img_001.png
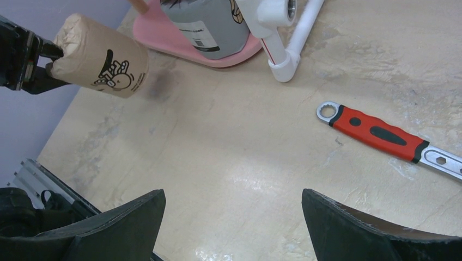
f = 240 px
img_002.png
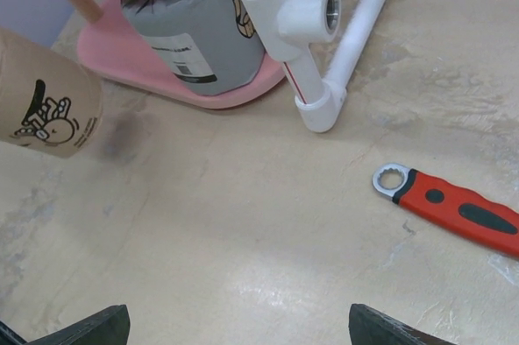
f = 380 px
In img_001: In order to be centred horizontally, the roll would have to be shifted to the right.
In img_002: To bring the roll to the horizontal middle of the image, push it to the right.
